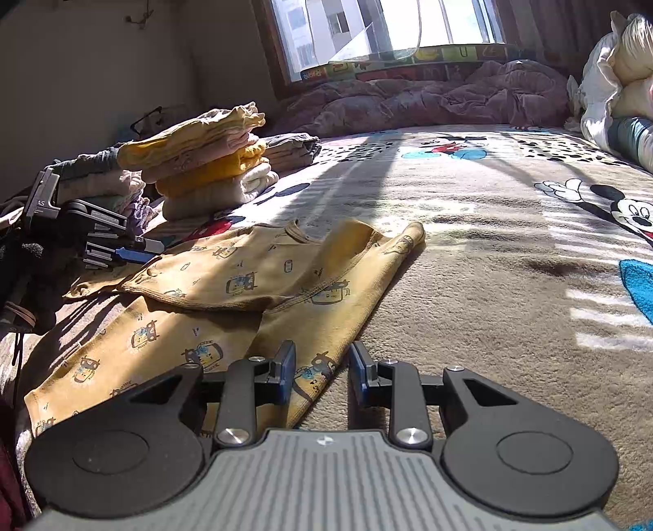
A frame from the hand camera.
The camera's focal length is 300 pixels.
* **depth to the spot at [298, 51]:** 61.4 in
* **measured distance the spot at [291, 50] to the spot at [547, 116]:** 61.5 in
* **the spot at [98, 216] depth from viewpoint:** 9.8 in
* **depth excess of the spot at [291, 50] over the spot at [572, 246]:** 54.3 in
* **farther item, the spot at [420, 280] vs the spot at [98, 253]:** The spot at [98, 253]
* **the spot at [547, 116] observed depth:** 31.8 in
